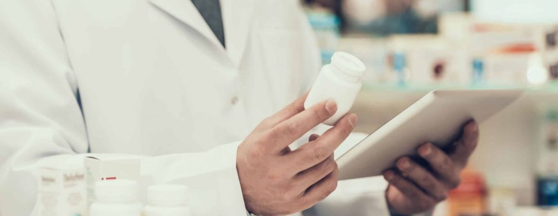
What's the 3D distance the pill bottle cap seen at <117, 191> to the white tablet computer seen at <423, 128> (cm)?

Close to 45.0 cm.

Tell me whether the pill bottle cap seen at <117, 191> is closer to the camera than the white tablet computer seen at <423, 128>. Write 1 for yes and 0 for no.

1

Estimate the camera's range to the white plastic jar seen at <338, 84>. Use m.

Approximately 1.106 m.

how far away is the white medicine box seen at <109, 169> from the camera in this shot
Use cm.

Approximately 102.6 cm.

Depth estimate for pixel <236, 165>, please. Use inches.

The depth is 46.4 in.

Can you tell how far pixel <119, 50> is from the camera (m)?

Looks like 1.386 m.

